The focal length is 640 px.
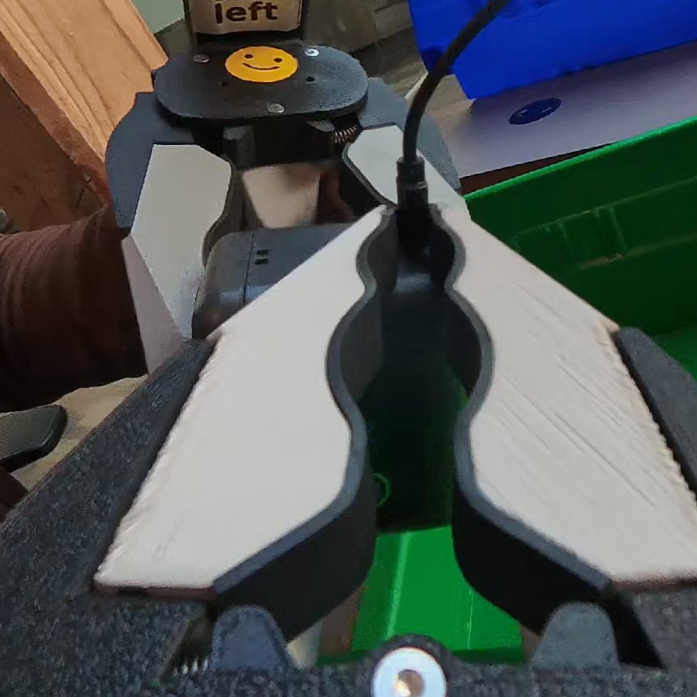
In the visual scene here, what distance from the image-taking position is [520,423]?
0.081 m

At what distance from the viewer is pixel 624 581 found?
0.064 meters

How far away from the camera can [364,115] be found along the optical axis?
218 mm

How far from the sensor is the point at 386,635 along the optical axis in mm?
217

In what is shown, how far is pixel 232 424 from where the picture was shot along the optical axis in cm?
8.5

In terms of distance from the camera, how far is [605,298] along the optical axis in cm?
30.1

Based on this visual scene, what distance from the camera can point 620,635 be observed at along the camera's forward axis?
0.062 meters

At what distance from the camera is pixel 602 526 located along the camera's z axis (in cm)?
6.9

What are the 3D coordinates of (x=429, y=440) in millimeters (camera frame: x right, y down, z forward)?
(19, 20, 143)

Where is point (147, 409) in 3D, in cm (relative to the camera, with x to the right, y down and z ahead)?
(-2.5, 0.7, 8.7)

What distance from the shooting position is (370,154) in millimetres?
203
